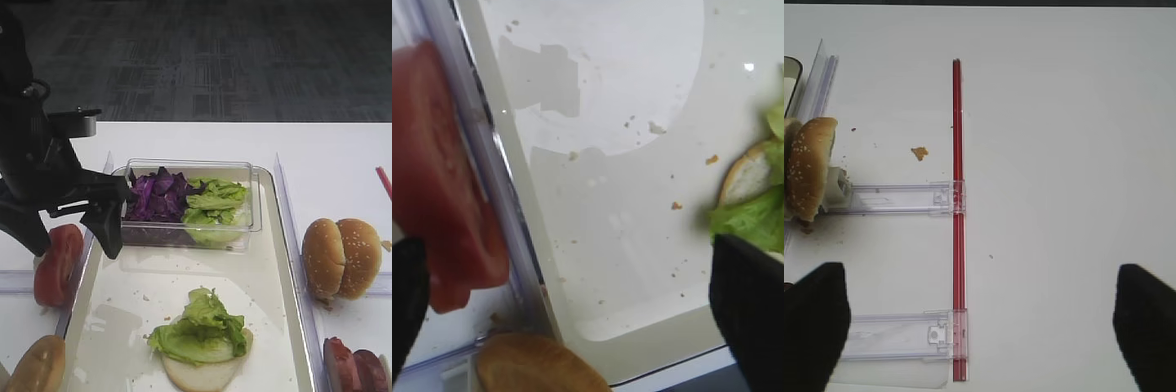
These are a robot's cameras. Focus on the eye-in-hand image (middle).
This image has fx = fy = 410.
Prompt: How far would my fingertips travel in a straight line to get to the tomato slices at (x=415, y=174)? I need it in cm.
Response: 5.1

